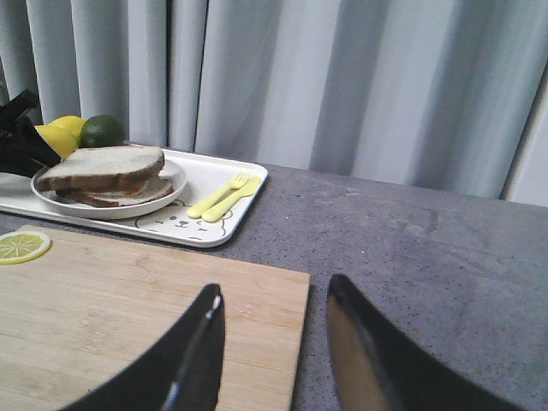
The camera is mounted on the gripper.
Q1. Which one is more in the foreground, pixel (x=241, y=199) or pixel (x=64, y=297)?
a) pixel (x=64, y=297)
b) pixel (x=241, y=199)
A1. a) pixel (x=64, y=297)

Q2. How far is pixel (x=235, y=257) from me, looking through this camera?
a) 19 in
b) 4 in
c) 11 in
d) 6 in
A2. a) 19 in

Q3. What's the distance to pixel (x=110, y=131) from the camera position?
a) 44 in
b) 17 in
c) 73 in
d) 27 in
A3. d) 27 in

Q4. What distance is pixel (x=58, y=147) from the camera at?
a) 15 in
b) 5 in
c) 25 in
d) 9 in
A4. c) 25 in

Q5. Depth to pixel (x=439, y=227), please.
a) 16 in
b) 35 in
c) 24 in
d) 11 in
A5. c) 24 in

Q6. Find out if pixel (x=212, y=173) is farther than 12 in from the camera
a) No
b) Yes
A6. b) Yes

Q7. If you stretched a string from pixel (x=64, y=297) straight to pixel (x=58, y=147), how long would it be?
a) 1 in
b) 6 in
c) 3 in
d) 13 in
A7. d) 13 in

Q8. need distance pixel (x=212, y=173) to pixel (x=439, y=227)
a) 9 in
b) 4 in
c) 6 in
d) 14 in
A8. d) 14 in

